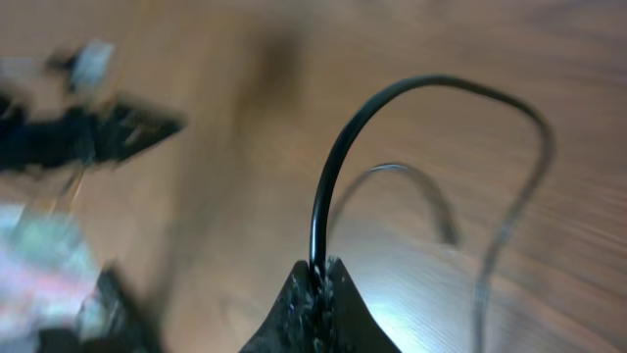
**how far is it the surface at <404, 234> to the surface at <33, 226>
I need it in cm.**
Straight line: 108.8 centimeters.

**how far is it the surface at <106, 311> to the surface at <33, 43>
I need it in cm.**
Straight line: 67.9 centimeters.

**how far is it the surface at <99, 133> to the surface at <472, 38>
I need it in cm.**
Straight line: 39.4 centimeters.

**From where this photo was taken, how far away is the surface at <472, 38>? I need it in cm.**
Its depth is about 32.3 centimeters.

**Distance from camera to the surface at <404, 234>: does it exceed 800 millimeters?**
No.

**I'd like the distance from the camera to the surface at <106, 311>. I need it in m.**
It's 0.618 meters away.

